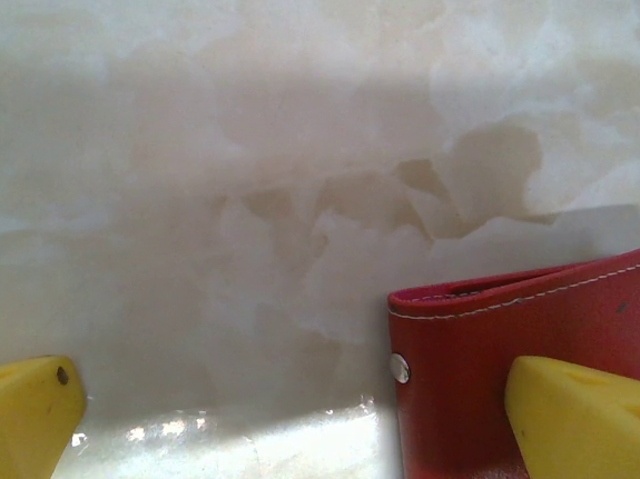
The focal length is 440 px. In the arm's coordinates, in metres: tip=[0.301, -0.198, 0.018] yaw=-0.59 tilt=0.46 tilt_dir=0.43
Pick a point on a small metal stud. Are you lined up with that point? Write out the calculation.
Small metal stud: pixel (397, 365)
Spot straight below the gripper: (280, 361)
Error right in the image ≈ 0.025 m
Error up in the image ≈ 0.000 m
Image right, in the arm's axes = (cos(yaw), sin(yaw)) = (cos(-0.59), sin(-0.59)) = (0.831, -0.556)
Image up, in the arm's axes = (-sin(yaw), cos(yaw)) = (0.556, 0.831)
Move = error right * image right + error up * image up = 0.025 * (0.831, -0.556) + 0.000 * (0.556, 0.831) = (0.021, -0.014) m
New position = tip + move = (0.301, -0.198) + (0.021, -0.014) = (0.322, -0.212) m
Distance to move = sqrt(0.021^2 + (-0.014)^2) = 0.025 m
Lined up (within 0.02 m)? 0.025 >= 0.02, so no
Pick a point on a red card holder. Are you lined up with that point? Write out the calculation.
Red card holder: pixel (460, 333)
Spot straight below the gripper: (280, 361)
Error right in the image ≈ 0.033 m
Error up in the image ≈ 0.010 m
Image right, in the arm's axes = (cos(yaw), sin(yaw)) = (cos(-0.59), sin(-0.59)) = (0.831, -0.556)
Image up, in the arm's axes = (-sin(yaw), cos(yaw)) = (0.556, 0.831)
Move = error right * image right + error up * image up = 0.033 * (0.831, -0.556) + 0.010 * (0.556, 0.831) = (0.033, -0.010) m
New position = tip + move = (0.301, -0.198) + (0.033, -0.010) = (0.334, -0.208) m
Distance to move = sqrt(0.033^2 + (-0.010)^2) = 0.034 m
Lined up (within 0.02 m)? 0.034 >= 0.02, so no
